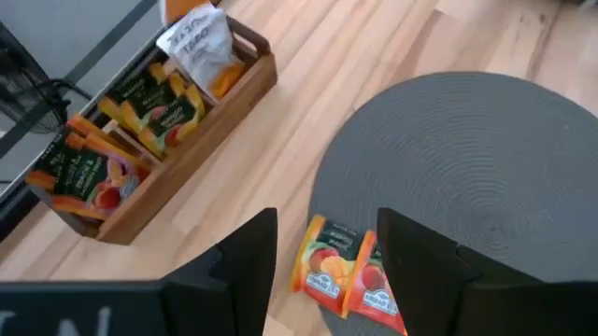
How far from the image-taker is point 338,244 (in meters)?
0.291

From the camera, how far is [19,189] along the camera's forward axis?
300mm

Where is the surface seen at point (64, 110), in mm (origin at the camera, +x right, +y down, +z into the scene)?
(-792, -202, 1002)

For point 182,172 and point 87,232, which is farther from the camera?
point 182,172

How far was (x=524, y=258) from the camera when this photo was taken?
0.290m

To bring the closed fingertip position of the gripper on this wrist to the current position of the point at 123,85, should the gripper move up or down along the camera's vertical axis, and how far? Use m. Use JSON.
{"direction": "up", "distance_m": 0.095}

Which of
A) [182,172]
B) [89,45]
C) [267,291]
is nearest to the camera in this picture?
[267,291]

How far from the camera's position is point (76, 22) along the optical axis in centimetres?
143.6

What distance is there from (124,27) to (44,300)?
5.763ft

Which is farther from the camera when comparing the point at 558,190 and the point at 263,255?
the point at 558,190

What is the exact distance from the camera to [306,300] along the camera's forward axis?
28.1 centimetres

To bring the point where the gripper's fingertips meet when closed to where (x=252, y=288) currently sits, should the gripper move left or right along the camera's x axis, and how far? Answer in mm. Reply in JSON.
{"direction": "left", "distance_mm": 22}

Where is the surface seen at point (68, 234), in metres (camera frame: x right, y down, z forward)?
(-0.234, 0.064, 0.301)

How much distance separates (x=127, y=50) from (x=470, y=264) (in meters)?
1.660

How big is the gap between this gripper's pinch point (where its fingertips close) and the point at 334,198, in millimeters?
202

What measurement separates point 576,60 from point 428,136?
0.220 meters

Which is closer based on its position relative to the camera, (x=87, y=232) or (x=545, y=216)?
(x=87, y=232)

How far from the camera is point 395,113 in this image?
342 mm

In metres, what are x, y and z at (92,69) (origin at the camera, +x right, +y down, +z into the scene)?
(-0.938, -0.456, 1.347)

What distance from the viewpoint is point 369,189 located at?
12.33 inches

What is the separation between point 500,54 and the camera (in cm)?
36.9

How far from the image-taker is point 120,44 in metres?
1.392

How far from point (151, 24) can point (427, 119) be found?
60.10 inches

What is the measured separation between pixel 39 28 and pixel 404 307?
1982 mm

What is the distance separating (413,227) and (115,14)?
1.830m

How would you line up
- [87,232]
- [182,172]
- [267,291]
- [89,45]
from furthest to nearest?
[89,45] > [182,172] > [87,232] > [267,291]

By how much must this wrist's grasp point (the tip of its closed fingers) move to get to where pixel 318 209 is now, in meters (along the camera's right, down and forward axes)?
(0.007, 0.020, 0.197)
